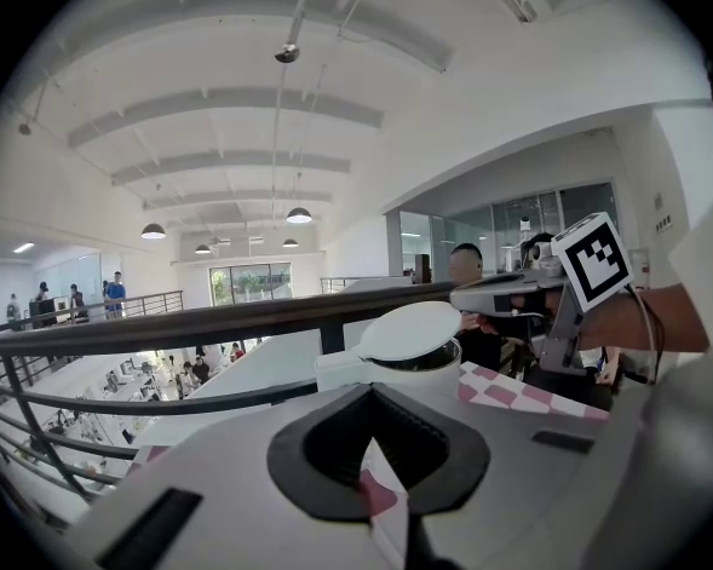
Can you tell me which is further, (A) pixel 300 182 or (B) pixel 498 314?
(A) pixel 300 182

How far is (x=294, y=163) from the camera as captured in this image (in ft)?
11.743

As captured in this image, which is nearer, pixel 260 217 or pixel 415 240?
pixel 415 240

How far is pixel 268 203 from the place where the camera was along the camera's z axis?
4906mm

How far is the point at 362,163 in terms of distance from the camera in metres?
3.483

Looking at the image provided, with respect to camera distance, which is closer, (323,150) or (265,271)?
(323,150)

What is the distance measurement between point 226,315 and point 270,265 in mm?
5709

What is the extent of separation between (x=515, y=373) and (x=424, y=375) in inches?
64.23

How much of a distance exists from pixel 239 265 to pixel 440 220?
582.8cm

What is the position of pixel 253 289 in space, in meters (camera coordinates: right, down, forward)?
(-3.164, 0.133, 5.207)

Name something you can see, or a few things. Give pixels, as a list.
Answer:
- kettle (410,340)

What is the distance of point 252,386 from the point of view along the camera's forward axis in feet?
5.471

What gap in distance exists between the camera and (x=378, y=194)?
10.123 ft

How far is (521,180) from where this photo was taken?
215.6cm

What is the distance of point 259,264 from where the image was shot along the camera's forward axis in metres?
5.353

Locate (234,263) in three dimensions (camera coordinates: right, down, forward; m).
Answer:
(-3.800, -0.696, 5.088)

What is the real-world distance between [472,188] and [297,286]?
5321 millimetres

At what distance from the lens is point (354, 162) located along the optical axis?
3.791 meters
